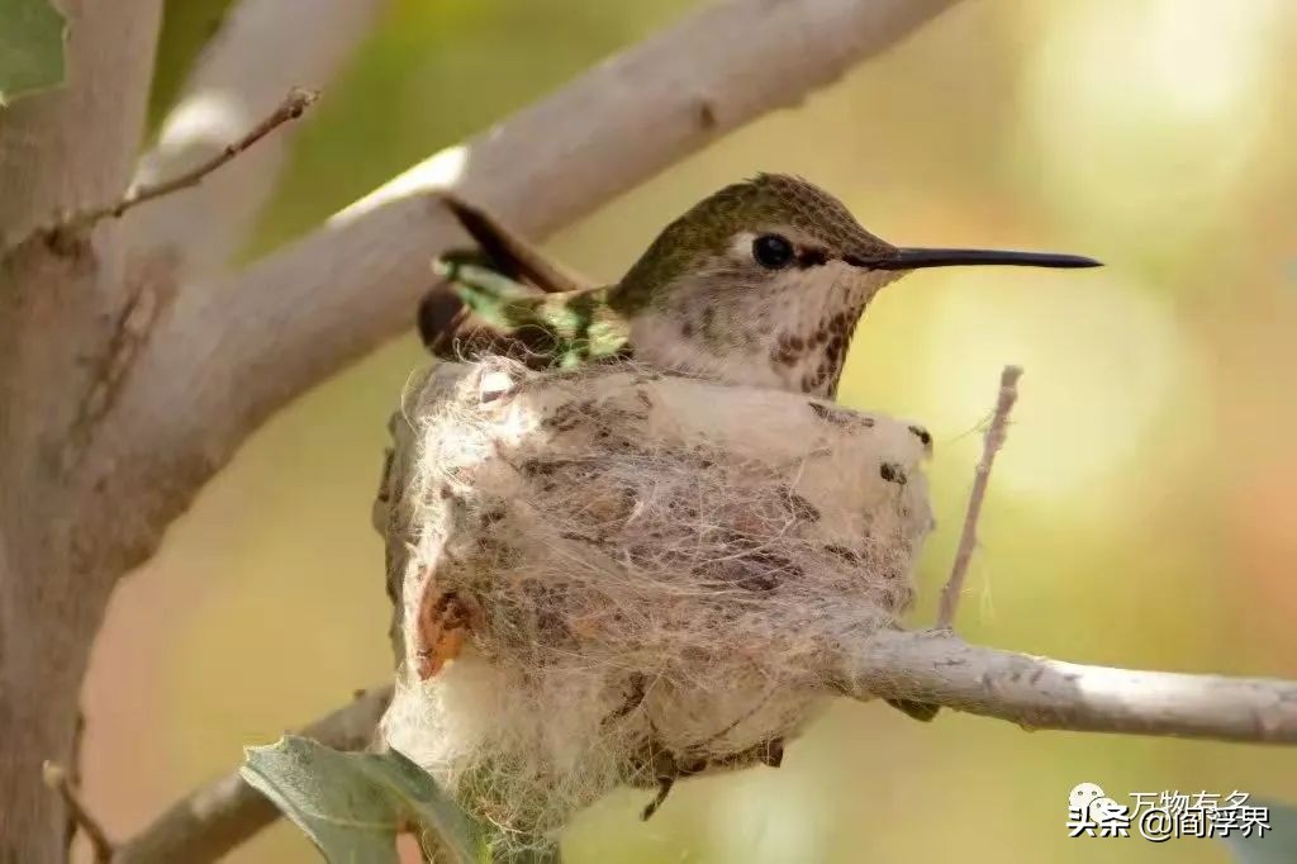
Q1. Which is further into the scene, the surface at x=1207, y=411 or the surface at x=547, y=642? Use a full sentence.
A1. Of the two, the surface at x=1207, y=411 and the surface at x=547, y=642, the farther is the surface at x=1207, y=411.

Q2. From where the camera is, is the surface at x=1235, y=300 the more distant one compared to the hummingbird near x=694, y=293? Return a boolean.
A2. true

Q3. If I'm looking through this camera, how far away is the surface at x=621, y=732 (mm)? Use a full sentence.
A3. The camera's distance to the surface at x=621, y=732 comes out to 138 millimeters.

